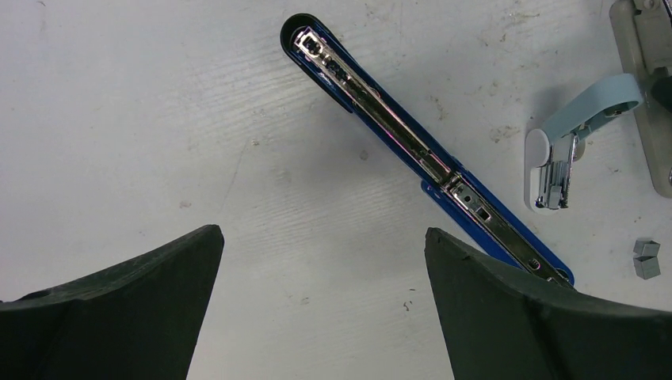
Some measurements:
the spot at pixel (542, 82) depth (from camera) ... 24 centimetres
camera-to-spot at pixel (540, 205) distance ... 25 centimetres
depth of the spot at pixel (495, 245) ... 24 centimetres
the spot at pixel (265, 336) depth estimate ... 29 centimetres
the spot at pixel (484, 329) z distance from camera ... 9 centimetres
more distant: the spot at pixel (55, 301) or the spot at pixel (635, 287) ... the spot at pixel (635, 287)
